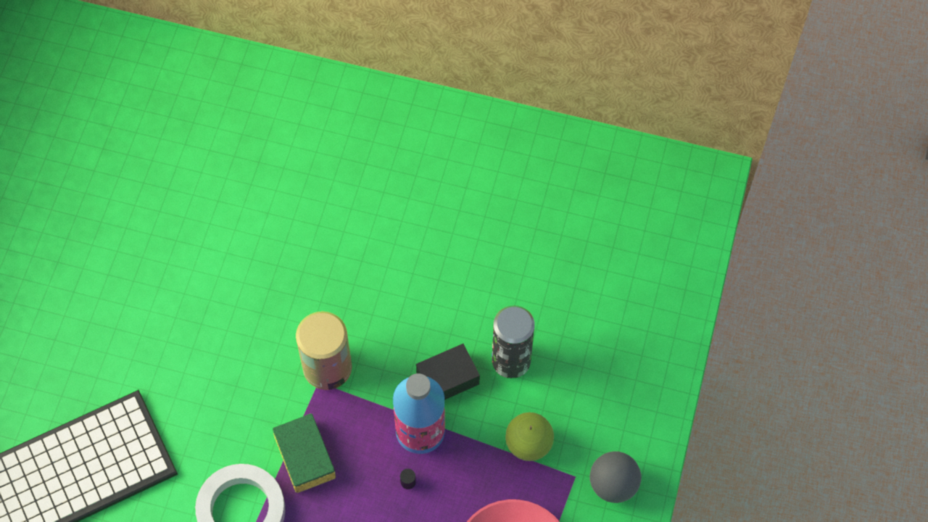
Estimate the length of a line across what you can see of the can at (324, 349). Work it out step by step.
Physical span: about 6.4 cm
Edge pixels: (299, 354), (349, 346)
Span in the image = sqrt((349 - 299)^2 + (354 - 346)^2) = 51 px
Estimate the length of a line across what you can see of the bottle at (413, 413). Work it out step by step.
Physical span: about 6.3 cm
Edge pixels: (394, 414), (444, 412)
Span in the image = sqrt((444 - 394)^2 + (414 - 412)^2) = 50 px
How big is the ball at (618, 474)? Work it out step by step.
Physical span: about 6.5 cm
Edge pixels: (592, 488), (638, 465)
Span in the image = sqrt((638 - 592)^2 + (488 - 465)^2) = 51 px
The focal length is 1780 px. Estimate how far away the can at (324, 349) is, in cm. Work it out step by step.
Distance = focal length * physical span / span in the image = 1780 * 6.4 / 51 = 223.4 cm
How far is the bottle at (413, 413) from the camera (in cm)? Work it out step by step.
Distance = focal length * physical span / span in the image = 1780 * 6.3 / 50 = 224.3 cm
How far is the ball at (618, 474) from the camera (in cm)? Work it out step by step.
Distance = focal length * physical span / span in the image = 1780 * 6.5 / 51 = 226.9 cm
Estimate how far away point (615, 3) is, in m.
2.291
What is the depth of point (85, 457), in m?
2.338
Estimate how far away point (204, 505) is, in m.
2.303
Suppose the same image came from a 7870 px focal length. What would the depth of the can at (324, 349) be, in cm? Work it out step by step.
Distance = focal length * physical span / span in the image = 7870 * 6.4 / 51 = 987.6 cm
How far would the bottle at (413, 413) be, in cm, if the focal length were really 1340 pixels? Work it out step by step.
Distance = focal length * physical span / span in the image = 1340 * 6.3 / 50 = 168.8 cm
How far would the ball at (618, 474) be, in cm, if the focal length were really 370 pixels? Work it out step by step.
Distance = focal length * physical span / span in the image = 370 * 6.5 / 51 = 47.2 cm
